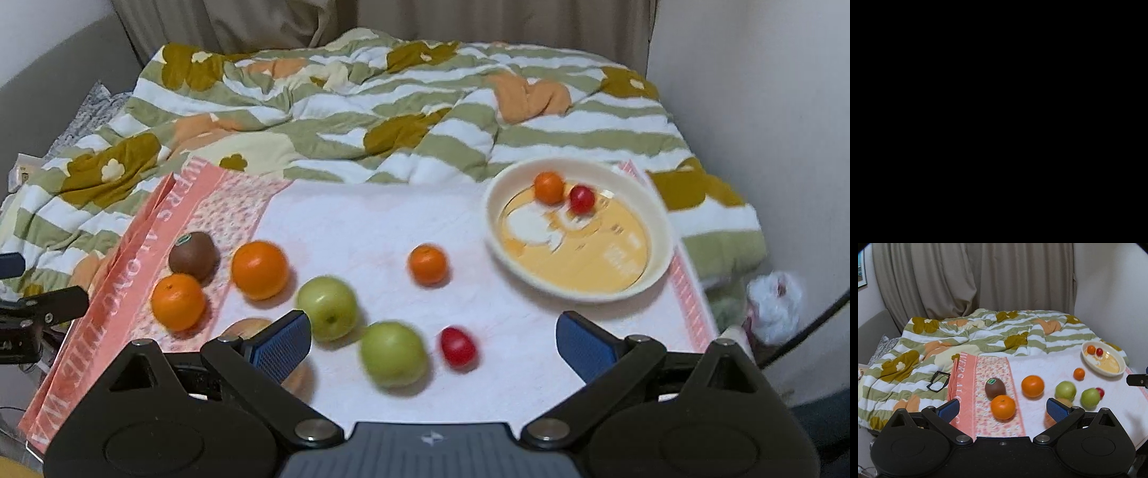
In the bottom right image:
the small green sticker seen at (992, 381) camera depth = 0.340 metres
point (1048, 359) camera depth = 0.450 metres
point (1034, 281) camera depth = 1.219 metres
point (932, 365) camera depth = 0.716 metres
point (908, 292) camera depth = 0.996 metres
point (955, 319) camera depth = 1.270 metres
